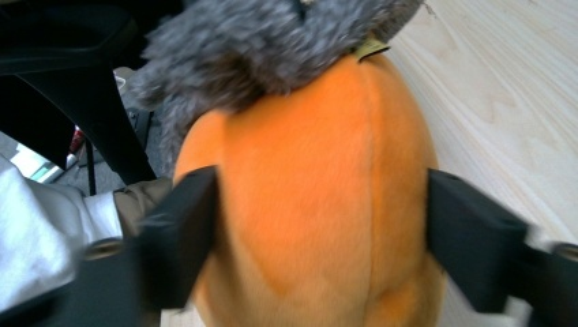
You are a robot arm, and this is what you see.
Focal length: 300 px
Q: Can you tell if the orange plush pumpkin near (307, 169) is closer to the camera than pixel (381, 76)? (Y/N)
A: Y
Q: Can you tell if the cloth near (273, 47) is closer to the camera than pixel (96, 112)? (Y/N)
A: Y
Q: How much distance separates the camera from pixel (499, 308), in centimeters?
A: about 6.7 centimeters
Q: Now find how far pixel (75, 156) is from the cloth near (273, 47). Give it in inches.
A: about 59.9 inches
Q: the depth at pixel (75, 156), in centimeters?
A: about 128.7 centimeters
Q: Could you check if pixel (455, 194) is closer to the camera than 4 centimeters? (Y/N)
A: N
